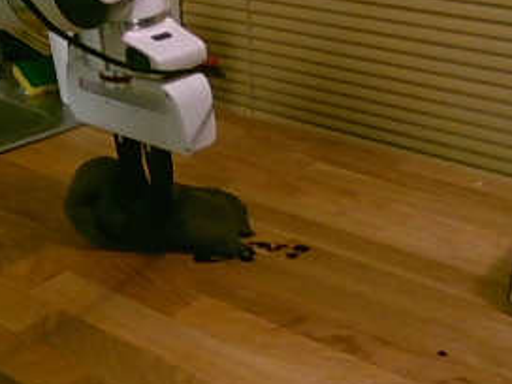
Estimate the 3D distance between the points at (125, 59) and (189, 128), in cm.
8.5
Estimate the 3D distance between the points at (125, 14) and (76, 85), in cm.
14.3
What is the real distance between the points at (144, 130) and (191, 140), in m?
0.069
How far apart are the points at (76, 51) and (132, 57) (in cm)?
14.3
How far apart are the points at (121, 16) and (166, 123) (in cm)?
10.4
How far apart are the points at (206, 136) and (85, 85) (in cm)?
16.6
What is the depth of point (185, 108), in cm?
69.0
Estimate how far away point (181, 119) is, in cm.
69.1
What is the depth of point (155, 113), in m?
0.720
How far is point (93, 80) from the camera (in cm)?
77.2
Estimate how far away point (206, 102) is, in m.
0.706
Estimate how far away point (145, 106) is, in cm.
72.6
